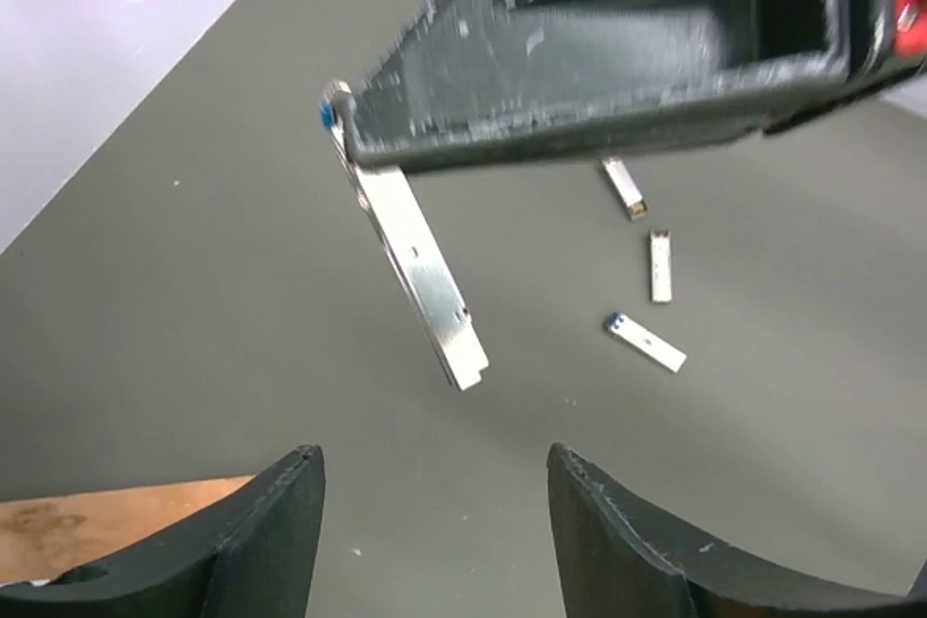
the orange-brown wooden board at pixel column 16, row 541 lateral offset from jaws: 11.8in to the left
end effector to the orange-brown wooden board axial: 4.4in
